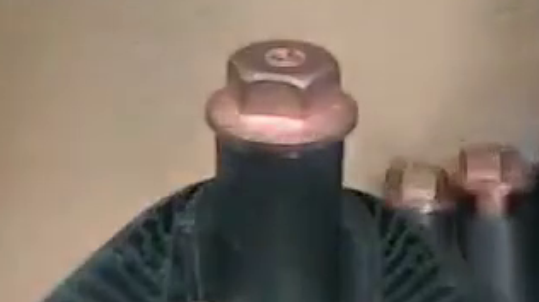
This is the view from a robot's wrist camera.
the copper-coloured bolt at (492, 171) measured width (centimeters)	1.7
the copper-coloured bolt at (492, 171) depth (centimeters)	18.4
